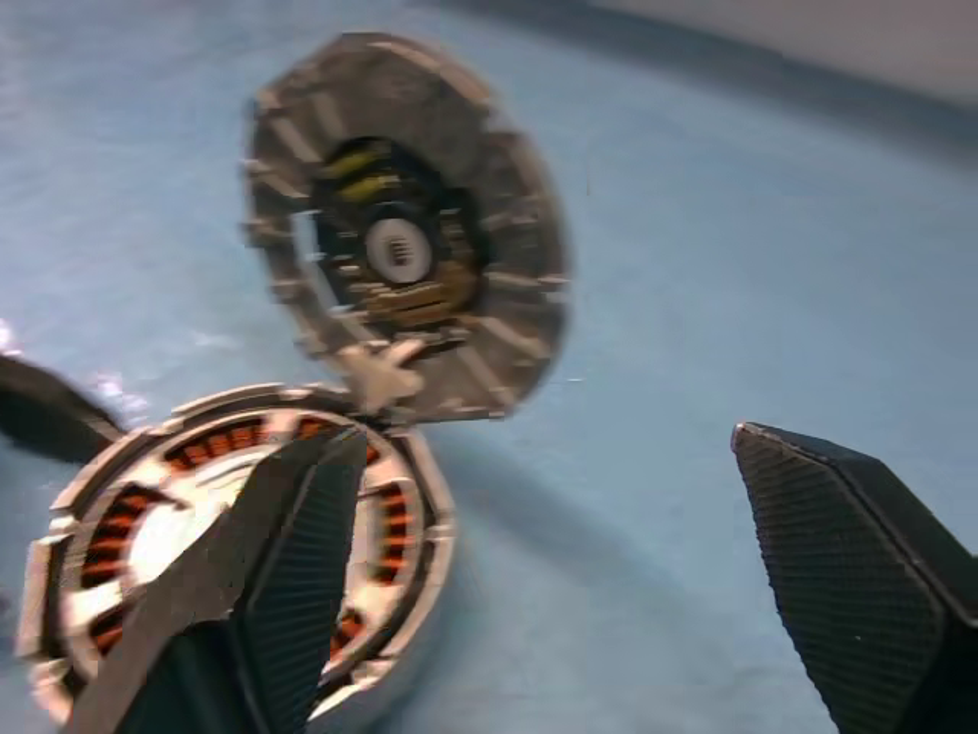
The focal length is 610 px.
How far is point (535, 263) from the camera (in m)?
0.125
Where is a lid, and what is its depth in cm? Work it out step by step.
Position in the image: (405, 230)
Endpoints: (316, 56), (506, 414)
Span in the image = sqrt((506 - 316)^2 + (414 - 56)^2) = 405 px
Real span ≈ 9.0 cm
Depth = focal length * real span / span in the image = 610 * 9.0 / 405 = 13.6 cm
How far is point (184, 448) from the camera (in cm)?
16.9
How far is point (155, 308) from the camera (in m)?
0.265
